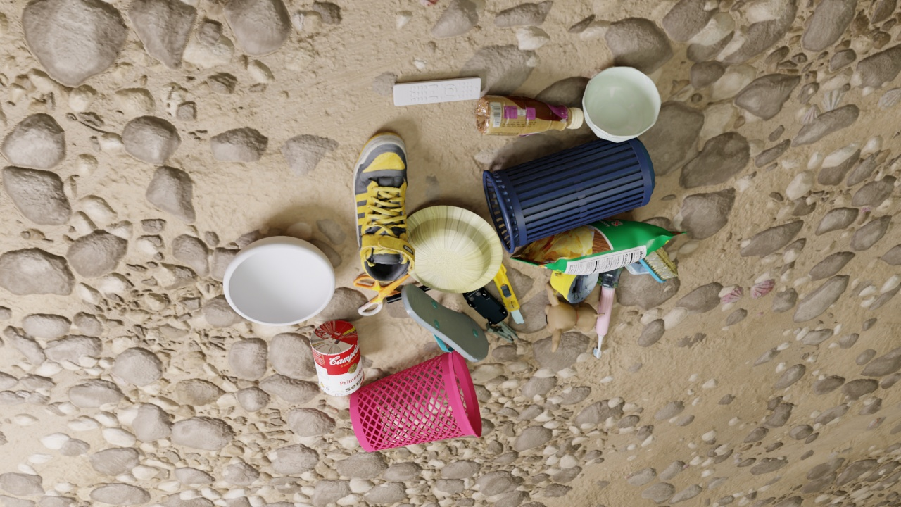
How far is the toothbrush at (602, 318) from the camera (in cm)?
135.9
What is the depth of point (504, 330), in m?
1.294
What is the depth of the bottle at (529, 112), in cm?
98.9
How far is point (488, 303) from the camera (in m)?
1.222
